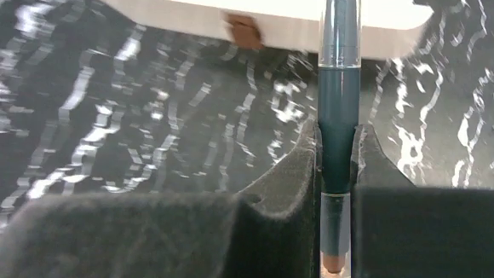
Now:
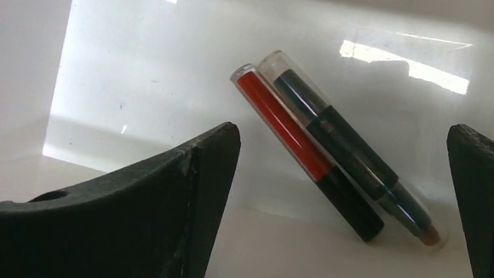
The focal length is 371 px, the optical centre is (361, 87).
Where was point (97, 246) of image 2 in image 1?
on the gripper
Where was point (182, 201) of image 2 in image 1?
on the gripper
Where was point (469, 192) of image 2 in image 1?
on the gripper
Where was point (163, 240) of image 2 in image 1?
on the gripper
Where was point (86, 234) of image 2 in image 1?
on the gripper
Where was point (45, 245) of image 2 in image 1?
on the gripper
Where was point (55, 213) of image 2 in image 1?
on the gripper
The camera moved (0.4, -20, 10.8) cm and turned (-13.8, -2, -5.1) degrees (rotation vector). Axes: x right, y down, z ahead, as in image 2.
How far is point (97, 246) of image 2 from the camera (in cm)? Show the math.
Same point in image 1: it moves with the camera, so can't triangulate
Depth by eye ~ 6.8 cm
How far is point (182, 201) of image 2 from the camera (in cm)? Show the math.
Same point in image 1: it moves with the camera, so can't triangulate
Depth by eye ~ 10.0 cm
